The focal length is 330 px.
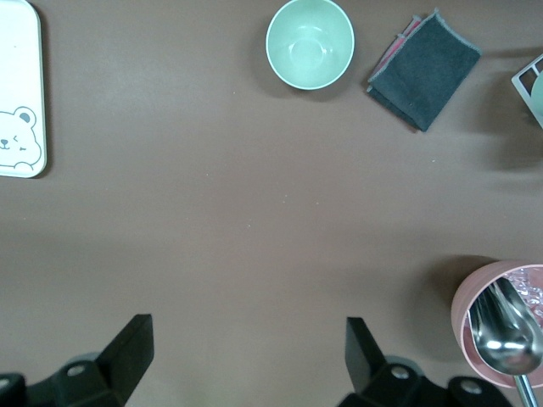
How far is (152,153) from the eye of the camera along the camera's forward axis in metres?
0.527

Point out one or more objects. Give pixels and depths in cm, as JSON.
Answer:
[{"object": "metal spoon", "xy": [509, 338], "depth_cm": 50.6}]

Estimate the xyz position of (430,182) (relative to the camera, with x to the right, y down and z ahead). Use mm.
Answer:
(255, -36, 530)

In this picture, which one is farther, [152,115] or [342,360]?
[342,360]

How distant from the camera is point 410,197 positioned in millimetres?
535

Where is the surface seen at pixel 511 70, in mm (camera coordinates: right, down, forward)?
(363, -205, 497)

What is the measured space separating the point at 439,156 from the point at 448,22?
199mm

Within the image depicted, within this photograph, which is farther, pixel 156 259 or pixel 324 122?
pixel 156 259

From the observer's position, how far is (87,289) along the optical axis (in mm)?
571

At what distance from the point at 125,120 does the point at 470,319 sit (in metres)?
0.623

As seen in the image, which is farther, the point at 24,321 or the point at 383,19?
the point at 24,321

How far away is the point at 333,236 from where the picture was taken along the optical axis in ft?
1.800

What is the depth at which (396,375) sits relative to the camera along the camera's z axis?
4.02 inches

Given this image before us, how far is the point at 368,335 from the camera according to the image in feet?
0.425

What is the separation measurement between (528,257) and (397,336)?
0.258 m

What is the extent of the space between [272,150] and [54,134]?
352 mm

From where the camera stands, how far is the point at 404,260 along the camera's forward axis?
1.819ft

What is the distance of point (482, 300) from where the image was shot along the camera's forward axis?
0.516 metres
